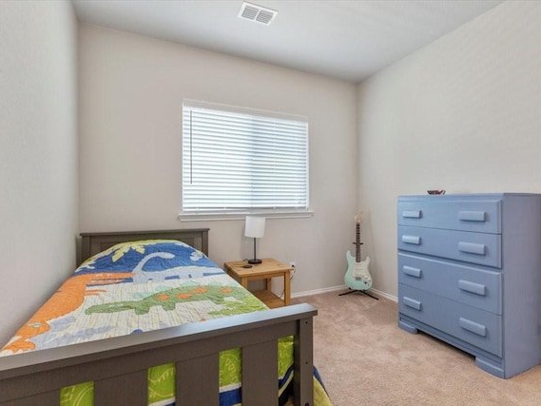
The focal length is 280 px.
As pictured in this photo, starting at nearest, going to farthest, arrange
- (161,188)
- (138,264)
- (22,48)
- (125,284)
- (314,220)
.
(22,48)
(125,284)
(138,264)
(161,188)
(314,220)

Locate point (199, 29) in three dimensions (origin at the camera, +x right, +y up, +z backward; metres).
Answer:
(-0.62, 1.52, -2.48)

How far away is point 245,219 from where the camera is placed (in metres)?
2.92

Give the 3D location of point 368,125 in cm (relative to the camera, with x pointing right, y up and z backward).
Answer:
(119, 93, -343)

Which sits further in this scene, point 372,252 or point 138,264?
point 372,252

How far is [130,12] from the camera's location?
2.28m

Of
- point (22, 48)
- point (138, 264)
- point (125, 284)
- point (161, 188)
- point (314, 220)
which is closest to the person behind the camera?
point (22, 48)

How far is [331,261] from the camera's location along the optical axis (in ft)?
11.3

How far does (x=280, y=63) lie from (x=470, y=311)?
9.27ft

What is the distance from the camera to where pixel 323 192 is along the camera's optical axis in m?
3.41

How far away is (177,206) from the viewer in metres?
2.71

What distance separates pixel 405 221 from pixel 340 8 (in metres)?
1.79

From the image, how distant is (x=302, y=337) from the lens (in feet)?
3.03

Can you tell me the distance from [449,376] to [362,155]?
2.43 metres

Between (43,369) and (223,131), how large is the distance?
2.54 metres

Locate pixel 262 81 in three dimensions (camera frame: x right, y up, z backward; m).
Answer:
(-0.08, 1.32, -3.08)

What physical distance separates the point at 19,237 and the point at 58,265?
0.70m

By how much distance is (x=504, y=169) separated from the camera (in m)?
2.14

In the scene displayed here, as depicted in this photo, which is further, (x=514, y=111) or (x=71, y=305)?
(x=514, y=111)

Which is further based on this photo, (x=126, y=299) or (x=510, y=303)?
(x=510, y=303)

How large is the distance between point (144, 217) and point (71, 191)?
0.60 metres

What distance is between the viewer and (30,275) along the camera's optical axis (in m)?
1.33

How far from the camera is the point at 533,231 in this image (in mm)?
1869
